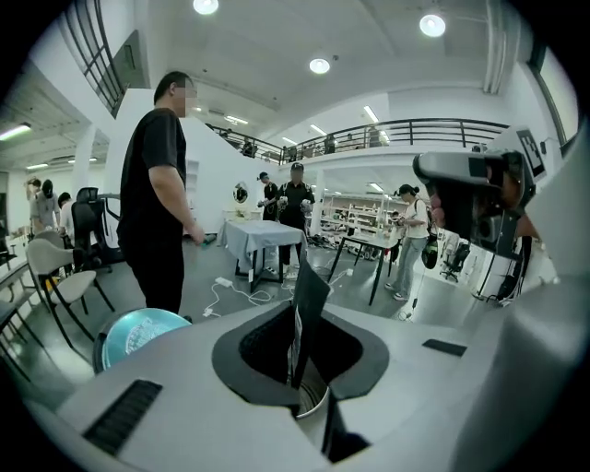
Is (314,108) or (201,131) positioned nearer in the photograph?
(201,131)

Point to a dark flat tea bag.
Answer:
(309, 300)

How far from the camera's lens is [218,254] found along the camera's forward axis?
2759 mm

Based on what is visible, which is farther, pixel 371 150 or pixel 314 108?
pixel 314 108

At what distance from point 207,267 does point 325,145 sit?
5863 millimetres

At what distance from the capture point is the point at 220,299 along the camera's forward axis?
1474 millimetres

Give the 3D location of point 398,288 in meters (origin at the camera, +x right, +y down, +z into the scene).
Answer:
(1.623, 0.845, 1.860)

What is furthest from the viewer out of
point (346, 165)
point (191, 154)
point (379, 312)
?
point (346, 165)

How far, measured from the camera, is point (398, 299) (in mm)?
1724

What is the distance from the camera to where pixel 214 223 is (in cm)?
381.9

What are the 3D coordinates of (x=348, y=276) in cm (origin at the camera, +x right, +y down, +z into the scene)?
(97.0, 76.1, 244.5)

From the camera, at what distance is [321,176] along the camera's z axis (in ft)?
16.50

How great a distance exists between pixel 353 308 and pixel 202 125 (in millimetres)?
5294

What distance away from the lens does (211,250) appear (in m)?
2.95

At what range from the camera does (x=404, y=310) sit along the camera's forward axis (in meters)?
1.48

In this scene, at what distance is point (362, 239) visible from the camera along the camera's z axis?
170.6 centimetres

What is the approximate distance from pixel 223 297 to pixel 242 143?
22.602 feet

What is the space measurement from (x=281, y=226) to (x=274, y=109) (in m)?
7.91
